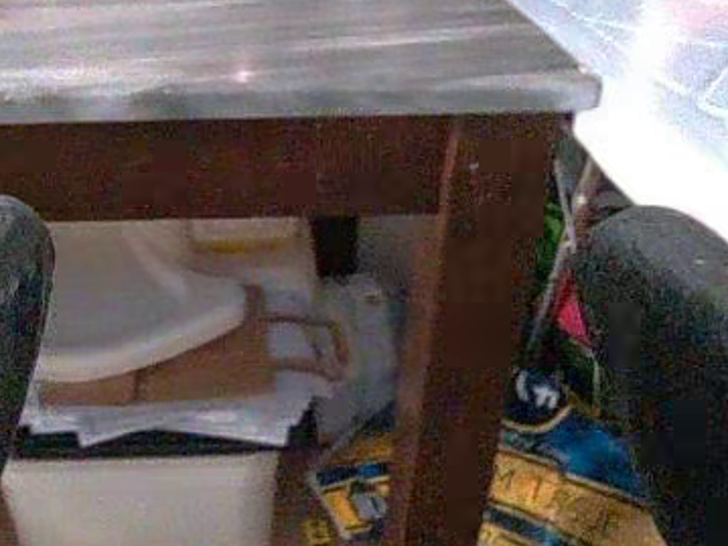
Which one is farther, camera-wise: the surface at x=337, y=94 or the surface at x=260, y=467?
=> The surface at x=260, y=467 is further.
Which would the camera see as farther away: the surface at x=149, y=457 or the surface at x=619, y=130?
=> The surface at x=149, y=457.
Report the depth value at the surface at x=633, y=455. [cm]
=> Maybe 9.8 centimeters.
I'd like the distance from the camera to the surface at x=578, y=39. [cm]
=> 48.8 centimeters.
please estimate depth for the surface at x=84, y=394
[cm]
=> It's about 82.9 centimeters away.
The surface at x=578, y=39 to the surface at x=619, y=130, how far (cm)?
=> I get 10.1 centimeters.
